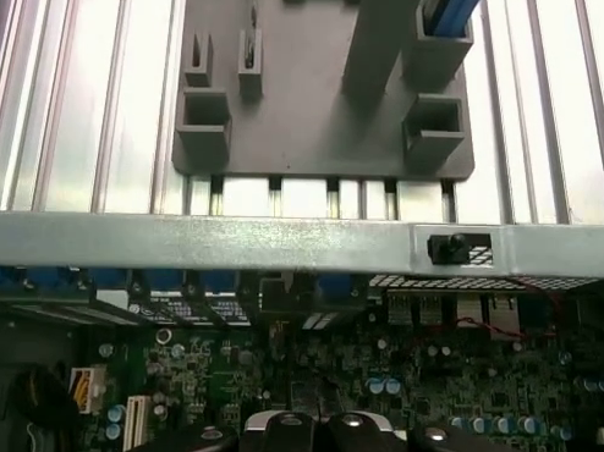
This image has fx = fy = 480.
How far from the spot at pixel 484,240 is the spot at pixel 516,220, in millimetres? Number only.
205
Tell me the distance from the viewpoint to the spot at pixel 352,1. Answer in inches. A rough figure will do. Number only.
14
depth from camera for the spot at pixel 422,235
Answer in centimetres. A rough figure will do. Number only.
15
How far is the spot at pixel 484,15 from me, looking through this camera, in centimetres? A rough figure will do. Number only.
38
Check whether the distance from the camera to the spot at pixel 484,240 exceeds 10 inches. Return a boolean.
false
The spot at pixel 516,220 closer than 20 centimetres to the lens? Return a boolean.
false
